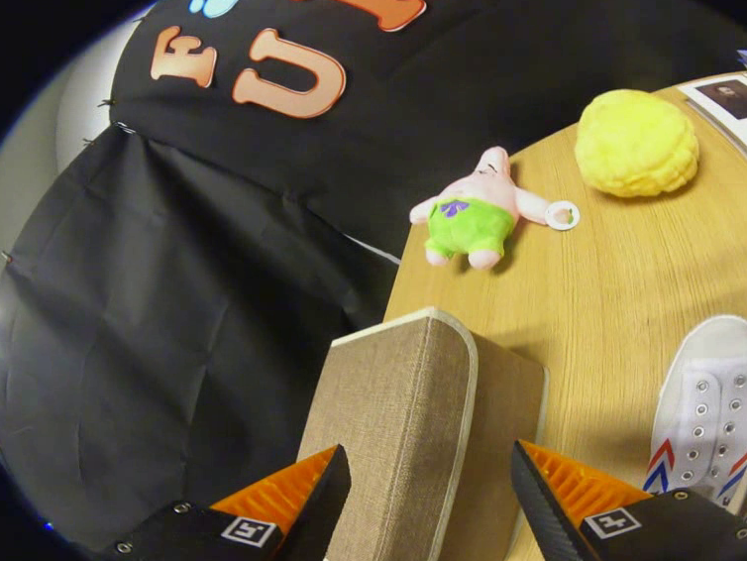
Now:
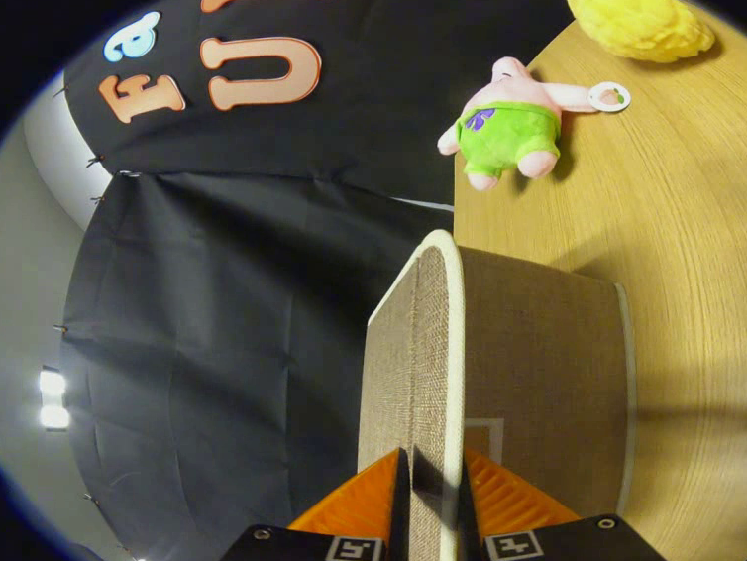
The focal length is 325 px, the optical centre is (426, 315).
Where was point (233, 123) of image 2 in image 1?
[238, 117]
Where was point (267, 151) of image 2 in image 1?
[255, 155]
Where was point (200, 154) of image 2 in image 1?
[196, 134]
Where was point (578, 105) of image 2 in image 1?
[534, 216]
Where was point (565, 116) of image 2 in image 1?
[520, 221]
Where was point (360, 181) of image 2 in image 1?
[321, 209]
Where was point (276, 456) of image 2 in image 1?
[174, 446]
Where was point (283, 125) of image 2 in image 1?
[280, 135]
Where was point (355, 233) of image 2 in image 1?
[300, 256]
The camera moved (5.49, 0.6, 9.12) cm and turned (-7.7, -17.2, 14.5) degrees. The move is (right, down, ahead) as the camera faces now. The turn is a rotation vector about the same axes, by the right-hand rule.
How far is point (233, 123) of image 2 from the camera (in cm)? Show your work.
Same point in image 1: (238, 117)
Lens distortion: too large to triangulate
Depth by eye ≈ 67.3 cm
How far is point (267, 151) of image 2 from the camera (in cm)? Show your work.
Same point in image 1: (255, 155)
Lens distortion: too large to triangulate
Depth by eye ≈ 82.0 cm
